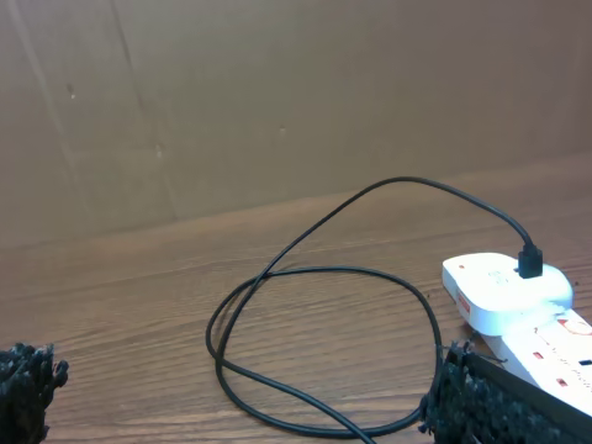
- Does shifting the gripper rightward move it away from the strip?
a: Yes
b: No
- b
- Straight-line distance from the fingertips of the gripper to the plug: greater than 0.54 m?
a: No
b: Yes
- a
